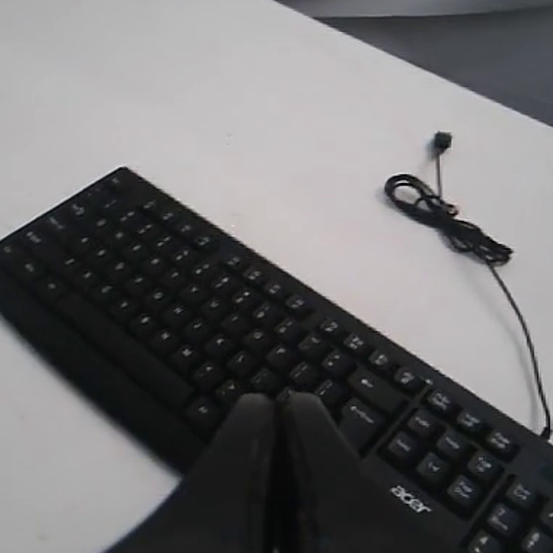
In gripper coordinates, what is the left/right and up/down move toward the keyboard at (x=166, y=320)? Move 6.1 centimeters to the left and 10.5 centimeters down.
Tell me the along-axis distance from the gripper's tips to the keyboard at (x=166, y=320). Estimated 31.5 centimeters.
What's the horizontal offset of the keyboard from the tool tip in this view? Maybe 6.1 centimeters to the left.
